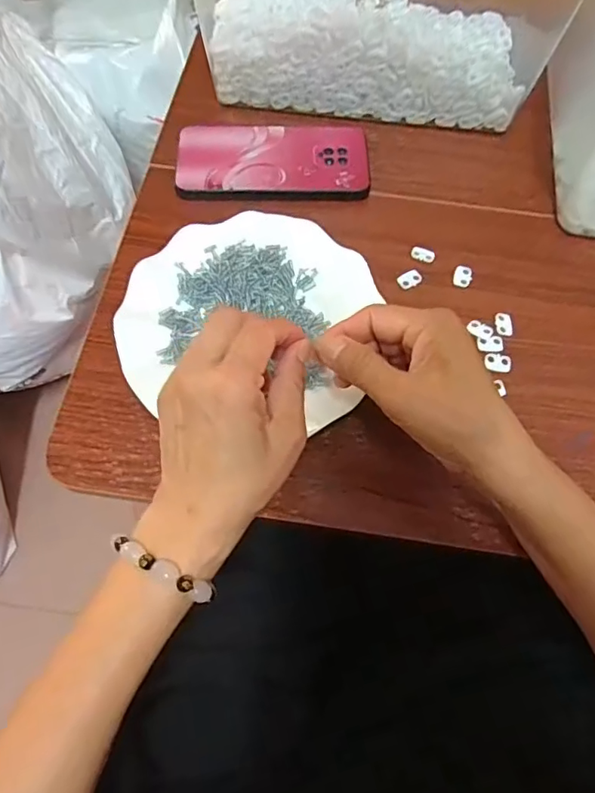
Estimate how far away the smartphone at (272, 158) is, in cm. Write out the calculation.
Edge pixels: (176, 162), (369, 162)
Actual span parallel to the image plane: about 16.8 cm
Span in pixels = 369 - 176 = 193 px
Focal length: about 530 px
Depth = focal length * actual span / span in pixels = 530 * 16.8 / 193 = 46.1 cm
